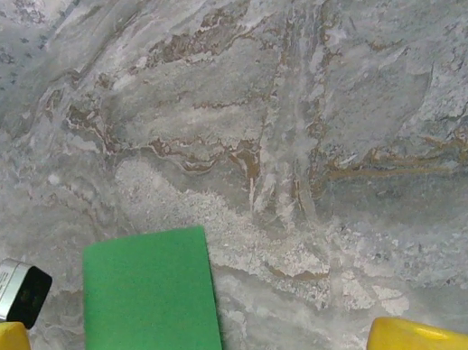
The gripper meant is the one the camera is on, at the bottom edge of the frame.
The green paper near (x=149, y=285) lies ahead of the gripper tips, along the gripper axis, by 14.5 cm.
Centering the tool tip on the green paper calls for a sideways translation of 3.5 cm left.
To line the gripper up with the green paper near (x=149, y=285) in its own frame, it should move 3.5 cm left and 9.7 cm down.
